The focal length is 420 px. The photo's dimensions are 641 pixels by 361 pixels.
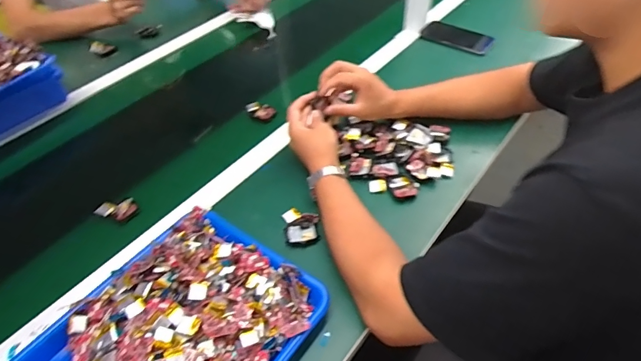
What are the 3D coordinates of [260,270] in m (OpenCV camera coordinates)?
(-0.077, 0.116, 0.546)

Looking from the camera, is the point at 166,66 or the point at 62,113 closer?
the point at 62,113

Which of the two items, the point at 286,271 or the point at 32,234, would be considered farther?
the point at 32,234

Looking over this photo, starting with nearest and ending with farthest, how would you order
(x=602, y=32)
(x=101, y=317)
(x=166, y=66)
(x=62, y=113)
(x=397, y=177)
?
1. (x=602, y=32)
2. (x=101, y=317)
3. (x=397, y=177)
4. (x=62, y=113)
5. (x=166, y=66)

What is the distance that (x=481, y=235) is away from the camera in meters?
0.402

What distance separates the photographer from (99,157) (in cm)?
94.9

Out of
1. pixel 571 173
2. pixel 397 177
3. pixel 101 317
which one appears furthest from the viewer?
pixel 397 177

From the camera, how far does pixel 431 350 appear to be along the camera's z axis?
0.685 metres

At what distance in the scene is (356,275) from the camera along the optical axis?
1.629 feet

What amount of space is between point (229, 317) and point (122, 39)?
88.1cm

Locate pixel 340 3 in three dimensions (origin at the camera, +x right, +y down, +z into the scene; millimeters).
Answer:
(60, -538, 1292)

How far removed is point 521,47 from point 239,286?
783 mm

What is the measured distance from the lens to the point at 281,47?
4.212ft

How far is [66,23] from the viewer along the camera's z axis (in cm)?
101.4

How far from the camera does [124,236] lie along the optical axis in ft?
2.041

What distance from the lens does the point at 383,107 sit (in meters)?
0.695

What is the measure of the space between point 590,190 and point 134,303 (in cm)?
47.5

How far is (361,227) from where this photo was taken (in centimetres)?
53.3

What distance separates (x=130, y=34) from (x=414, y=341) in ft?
3.432

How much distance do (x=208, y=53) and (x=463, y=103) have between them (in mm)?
642

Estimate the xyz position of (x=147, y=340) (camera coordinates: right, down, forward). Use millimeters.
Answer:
(-179, 167, 441)

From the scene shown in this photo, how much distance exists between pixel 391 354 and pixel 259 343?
0.483 meters

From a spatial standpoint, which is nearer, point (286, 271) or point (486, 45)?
point (286, 271)
